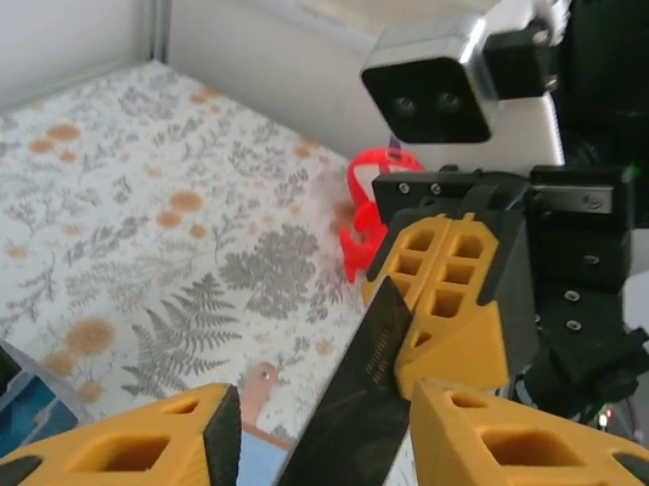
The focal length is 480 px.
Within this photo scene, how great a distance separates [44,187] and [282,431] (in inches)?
15.52

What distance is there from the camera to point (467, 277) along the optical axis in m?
0.167

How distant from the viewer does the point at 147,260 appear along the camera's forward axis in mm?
519

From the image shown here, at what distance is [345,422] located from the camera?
13.8 cm

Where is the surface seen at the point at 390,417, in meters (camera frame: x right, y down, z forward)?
(0.021, 0.055, 0.154)

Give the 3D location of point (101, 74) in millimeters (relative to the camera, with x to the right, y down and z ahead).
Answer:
(-372, -281, 777)

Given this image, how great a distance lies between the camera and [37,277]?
46.7 centimetres

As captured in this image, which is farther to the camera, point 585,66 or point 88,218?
point 88,218

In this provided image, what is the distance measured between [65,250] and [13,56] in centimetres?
36.5

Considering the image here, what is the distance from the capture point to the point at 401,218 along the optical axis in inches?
7.67

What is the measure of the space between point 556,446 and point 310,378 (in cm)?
42.1

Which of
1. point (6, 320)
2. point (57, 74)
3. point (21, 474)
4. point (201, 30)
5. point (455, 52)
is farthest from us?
point (201, 30)

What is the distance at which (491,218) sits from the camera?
0.569ft

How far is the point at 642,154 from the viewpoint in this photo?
24.8cm

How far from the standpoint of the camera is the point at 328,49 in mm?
803

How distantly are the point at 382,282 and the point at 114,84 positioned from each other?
0.741 metres

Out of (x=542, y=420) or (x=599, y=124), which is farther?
(x=599, y=124)

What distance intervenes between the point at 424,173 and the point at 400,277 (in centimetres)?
6.3

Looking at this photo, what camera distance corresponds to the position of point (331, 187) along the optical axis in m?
0.707

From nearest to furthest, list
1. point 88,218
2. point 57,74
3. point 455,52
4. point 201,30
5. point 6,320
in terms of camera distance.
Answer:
point 455,52 → point 6,320 → point 88,218 → point 57,74 → point 201,30

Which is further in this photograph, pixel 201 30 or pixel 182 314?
pixel 201 30

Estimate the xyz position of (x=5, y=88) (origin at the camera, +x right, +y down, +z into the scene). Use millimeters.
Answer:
(-466, -226, 675)

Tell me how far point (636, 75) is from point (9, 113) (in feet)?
2.331
